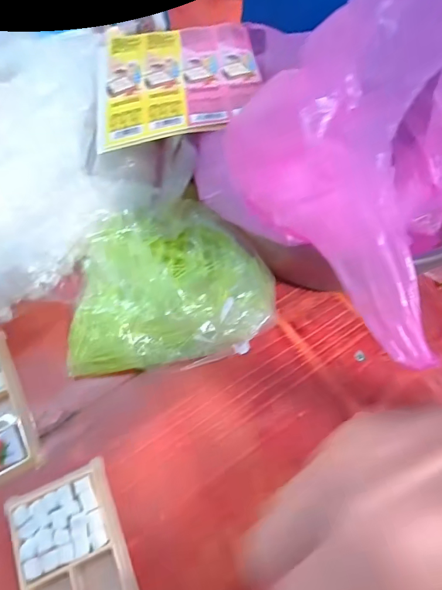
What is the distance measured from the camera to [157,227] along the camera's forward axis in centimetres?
38.5

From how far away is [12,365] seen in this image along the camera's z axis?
13.80 inches

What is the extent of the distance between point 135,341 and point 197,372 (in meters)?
0.067

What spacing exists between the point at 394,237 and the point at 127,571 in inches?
11.80

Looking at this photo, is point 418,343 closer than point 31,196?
Yes

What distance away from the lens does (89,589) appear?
10.67 inches

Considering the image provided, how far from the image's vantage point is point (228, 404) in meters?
0.349

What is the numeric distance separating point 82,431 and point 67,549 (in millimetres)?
88

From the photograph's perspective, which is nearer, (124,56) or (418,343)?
(418,343)

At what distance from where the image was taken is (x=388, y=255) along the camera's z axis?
0.580ft

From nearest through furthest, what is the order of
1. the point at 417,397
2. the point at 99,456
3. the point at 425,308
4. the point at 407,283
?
the point at 407,283 → the point at 99,456 → the point at 417,397 → the point at 425,308

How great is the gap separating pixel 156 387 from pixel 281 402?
12.0 centimetres

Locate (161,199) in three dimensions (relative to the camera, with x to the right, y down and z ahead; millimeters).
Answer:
(-60, -97, 375)

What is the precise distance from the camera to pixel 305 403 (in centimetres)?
35.1

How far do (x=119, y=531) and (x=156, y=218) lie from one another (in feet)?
0.922

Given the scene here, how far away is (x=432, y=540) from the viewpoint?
92 millimetres

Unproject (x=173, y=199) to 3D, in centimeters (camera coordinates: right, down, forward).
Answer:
(-4.8, -9.6, 37.4)

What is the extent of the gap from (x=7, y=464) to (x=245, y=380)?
0.215 m

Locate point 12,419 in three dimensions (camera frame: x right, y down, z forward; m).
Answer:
(-0.183, 0.109, 0.324)

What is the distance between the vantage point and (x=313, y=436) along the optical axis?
1.120ft

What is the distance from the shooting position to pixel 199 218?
1.236ft

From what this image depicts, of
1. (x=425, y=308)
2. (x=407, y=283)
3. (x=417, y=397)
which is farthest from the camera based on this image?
(x=425, y=308)

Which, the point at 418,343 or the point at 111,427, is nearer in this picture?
the point at 418,343
